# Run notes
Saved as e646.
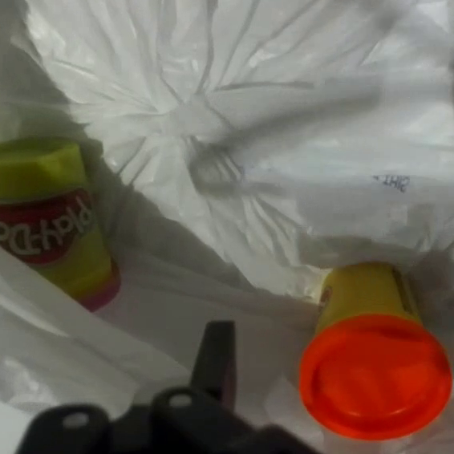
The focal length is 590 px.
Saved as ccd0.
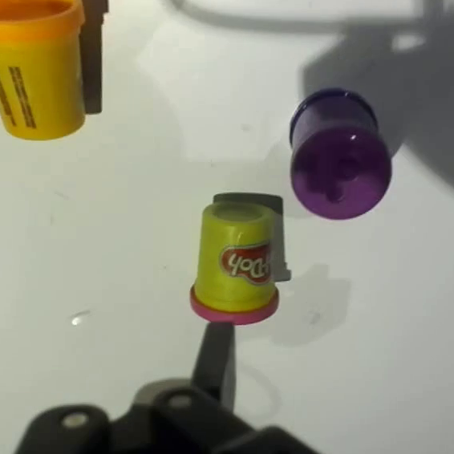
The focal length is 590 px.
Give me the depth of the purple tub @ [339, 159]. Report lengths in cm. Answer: 25.3 cm
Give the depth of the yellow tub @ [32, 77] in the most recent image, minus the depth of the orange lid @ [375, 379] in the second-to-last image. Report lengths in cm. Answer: 4.9 cm
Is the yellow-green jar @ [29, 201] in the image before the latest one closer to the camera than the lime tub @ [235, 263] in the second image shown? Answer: yes
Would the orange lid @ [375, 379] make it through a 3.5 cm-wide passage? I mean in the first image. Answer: no
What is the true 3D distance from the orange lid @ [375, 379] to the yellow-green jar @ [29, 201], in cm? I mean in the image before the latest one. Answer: 12.7 cm
